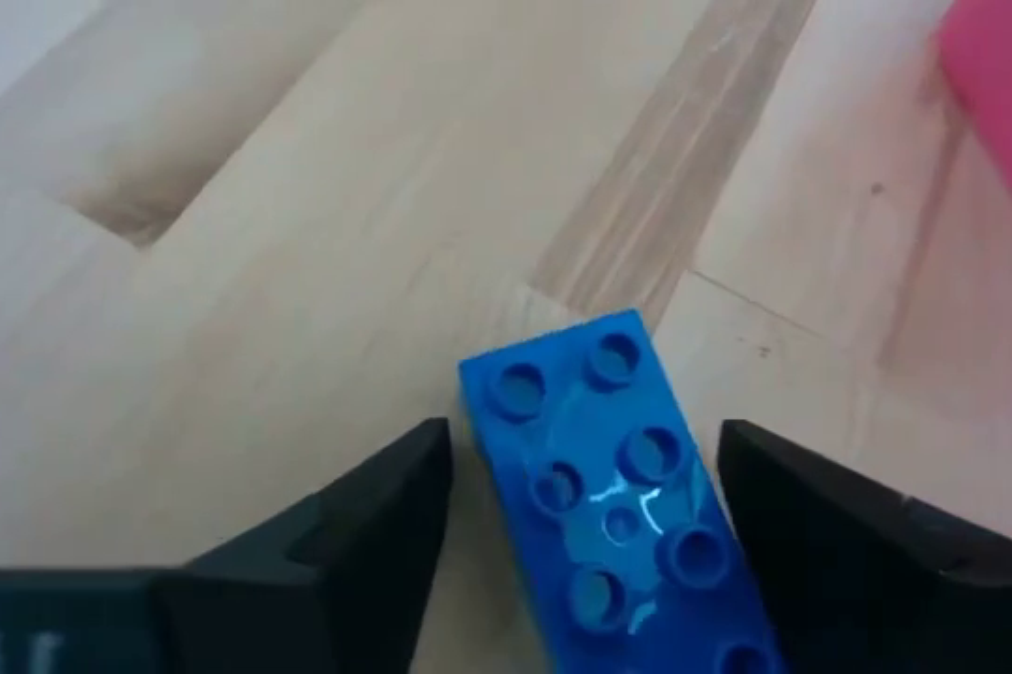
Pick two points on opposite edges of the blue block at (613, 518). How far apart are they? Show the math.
Physical size ≈ 3.0 cm
Opposite edges: (516, 552), (715, 484)
Apparent size = √((715 − 516)² + (552 − 484)²) = 210 px
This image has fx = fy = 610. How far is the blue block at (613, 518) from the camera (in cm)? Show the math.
Distance = focal length × physical size / apparent size = 610 × 3.0 / 210 = 8.7 cm
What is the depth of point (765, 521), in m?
0.089
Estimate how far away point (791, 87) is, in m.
0.134
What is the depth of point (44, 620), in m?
0.036
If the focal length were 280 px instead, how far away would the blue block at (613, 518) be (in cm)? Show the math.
Distance = focal length × physical size / apparent size = 280 × 3.0 / 210 = 4.0 cm
